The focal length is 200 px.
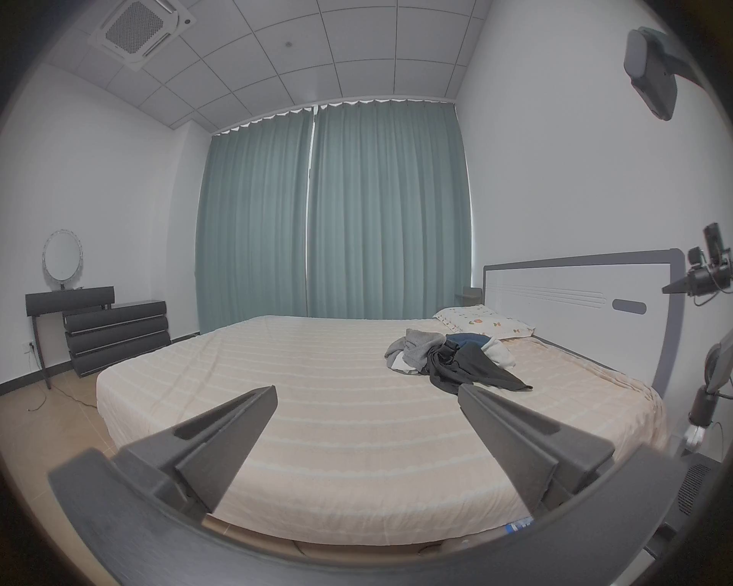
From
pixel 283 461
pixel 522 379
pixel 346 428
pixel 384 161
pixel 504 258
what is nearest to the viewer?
pixel 283 461

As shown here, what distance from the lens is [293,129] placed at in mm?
1866

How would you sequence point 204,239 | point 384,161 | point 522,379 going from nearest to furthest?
point 522,379, point 384,161, point 204,239

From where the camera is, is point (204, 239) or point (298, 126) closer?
point (298, 126)

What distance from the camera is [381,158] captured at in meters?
1.827

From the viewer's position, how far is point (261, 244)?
2.003 meters

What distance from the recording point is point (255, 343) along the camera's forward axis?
3.124ft

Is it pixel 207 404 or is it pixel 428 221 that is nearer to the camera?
pixel 207 404

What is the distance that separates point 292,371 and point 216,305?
2.157 metres

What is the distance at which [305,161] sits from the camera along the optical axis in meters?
1.886

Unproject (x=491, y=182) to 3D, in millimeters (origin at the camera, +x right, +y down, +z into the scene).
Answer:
(1035, -908, 1335)

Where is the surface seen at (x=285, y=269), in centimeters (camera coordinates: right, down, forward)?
(-85.1, -24.7, 199.8)

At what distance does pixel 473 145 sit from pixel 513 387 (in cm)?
209.9

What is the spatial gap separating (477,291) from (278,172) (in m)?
2.439

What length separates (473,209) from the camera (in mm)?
1742

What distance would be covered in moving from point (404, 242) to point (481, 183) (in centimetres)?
92.7

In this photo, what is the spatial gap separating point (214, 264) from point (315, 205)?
146.9 centimetres

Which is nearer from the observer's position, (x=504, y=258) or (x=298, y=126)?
(x=504, y=258)

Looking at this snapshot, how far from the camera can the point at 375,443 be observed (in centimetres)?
36.0

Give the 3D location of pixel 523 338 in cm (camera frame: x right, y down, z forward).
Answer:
(87.8, 25.8, 90.8)

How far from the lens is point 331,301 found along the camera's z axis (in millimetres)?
1990

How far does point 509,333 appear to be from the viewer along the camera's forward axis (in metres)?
0.939

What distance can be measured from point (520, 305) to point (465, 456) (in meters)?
1.087
